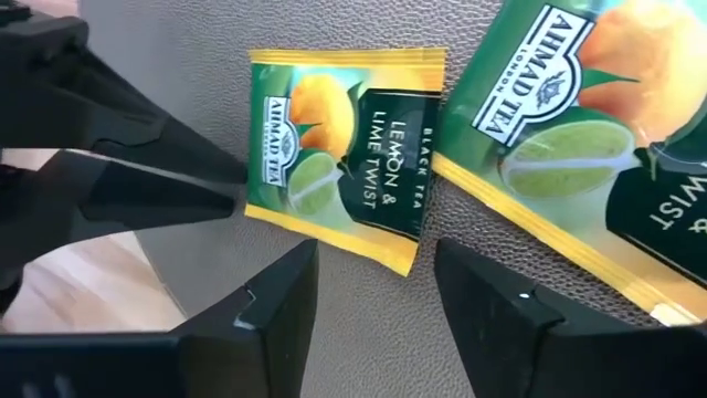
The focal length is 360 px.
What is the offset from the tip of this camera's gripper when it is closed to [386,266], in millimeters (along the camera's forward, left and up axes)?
(7, 0, -3)

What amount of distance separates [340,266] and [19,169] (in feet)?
0.397

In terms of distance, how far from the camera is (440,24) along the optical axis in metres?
0.098

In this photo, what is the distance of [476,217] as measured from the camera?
99 millimetres

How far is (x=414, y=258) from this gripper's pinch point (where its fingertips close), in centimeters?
0.9

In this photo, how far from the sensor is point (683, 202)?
76 mm

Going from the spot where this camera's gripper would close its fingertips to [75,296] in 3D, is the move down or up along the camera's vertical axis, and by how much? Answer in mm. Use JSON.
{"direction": "down", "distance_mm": 49}

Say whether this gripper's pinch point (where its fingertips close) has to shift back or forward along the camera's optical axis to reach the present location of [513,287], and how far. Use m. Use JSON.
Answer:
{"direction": "back", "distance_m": 0.035}

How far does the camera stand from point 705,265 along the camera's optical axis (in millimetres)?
76

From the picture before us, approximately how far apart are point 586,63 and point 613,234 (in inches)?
1.58

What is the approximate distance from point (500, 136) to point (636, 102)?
0.094 ft

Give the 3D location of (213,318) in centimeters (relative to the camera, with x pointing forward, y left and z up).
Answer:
(6.1, 2.4, -2.0)

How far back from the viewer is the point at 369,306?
0.398ft

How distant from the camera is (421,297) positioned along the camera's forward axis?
11.1 cm

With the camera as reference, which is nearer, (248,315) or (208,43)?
(248,315)

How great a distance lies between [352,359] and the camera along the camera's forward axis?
0.127 m

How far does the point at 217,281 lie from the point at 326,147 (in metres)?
0.086

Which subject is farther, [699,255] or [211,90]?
[211,90]

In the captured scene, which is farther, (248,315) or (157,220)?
(157,220)

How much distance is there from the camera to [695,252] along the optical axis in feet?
0.249

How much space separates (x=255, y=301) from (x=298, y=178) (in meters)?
0.067

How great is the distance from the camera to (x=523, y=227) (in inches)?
3.67

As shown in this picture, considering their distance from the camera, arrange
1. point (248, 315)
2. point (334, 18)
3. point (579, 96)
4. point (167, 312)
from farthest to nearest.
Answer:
point (167, 312)
point (334, 18)
point (579, 96)
point (248, 315)

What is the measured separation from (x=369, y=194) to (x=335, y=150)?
0.019 metres

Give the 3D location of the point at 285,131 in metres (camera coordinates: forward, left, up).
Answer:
(0.129, 0.024, 0.024)

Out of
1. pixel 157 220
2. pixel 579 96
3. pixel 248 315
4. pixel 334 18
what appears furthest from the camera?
pixel 157 220

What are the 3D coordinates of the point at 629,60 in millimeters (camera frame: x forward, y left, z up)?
(77, -60, 30)
